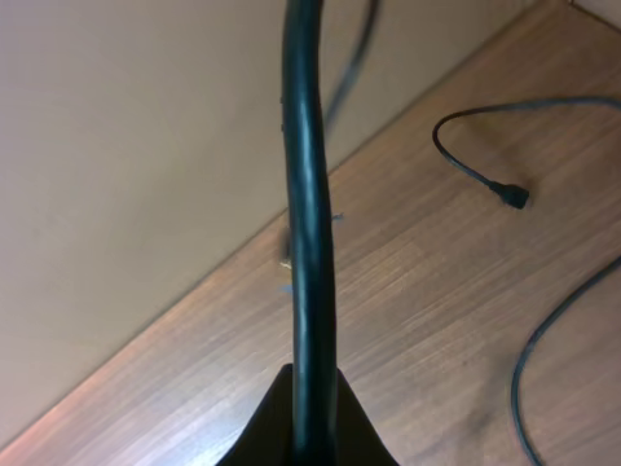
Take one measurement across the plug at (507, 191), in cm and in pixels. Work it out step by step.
True span ≈ 4.0 cm
Edges: (490, 183), (526, 201)
Apparent span = √((526 − 490)² + (201 − 183)²) = 40 px
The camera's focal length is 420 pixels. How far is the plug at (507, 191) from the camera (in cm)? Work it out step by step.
Depth = focal length × true span / apparent span = 420 × 4.0 / 40 = 42.0 cm
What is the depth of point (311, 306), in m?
0.065
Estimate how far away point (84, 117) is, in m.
0.360
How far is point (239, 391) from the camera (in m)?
0.528
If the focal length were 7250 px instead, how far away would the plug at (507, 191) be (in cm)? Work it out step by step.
Depth = focal length × true span / apparent span = 7250 × 4.0 / 40 = 725.0 cm
